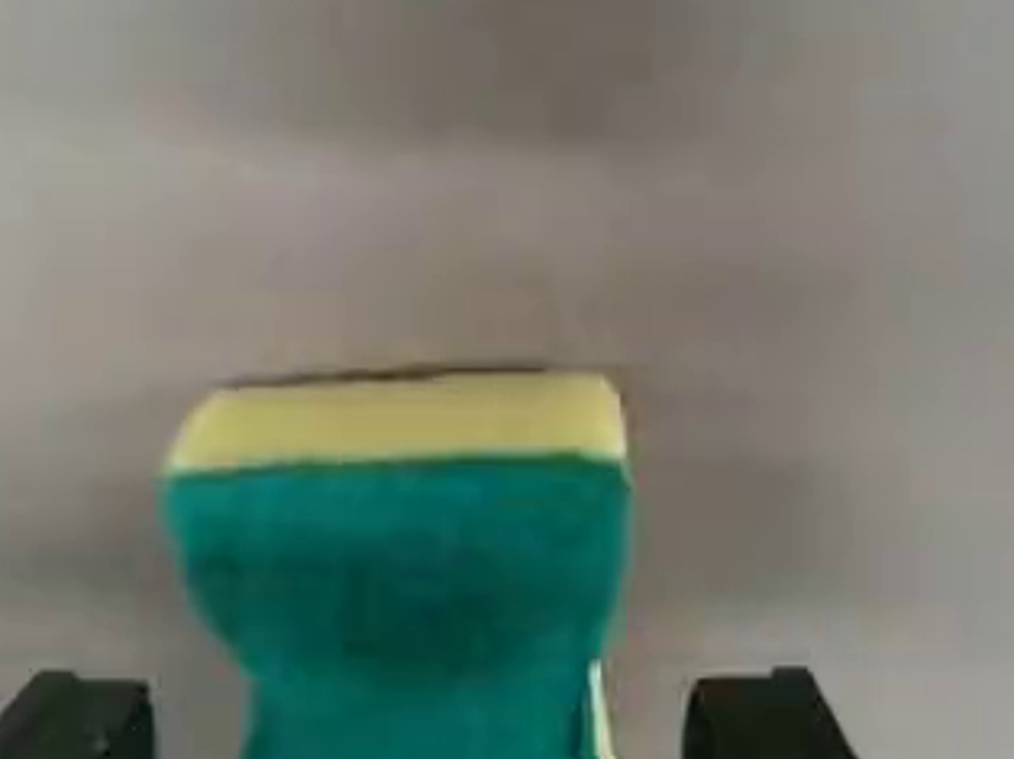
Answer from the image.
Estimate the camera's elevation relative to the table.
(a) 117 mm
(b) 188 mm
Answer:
(b) 188 mm
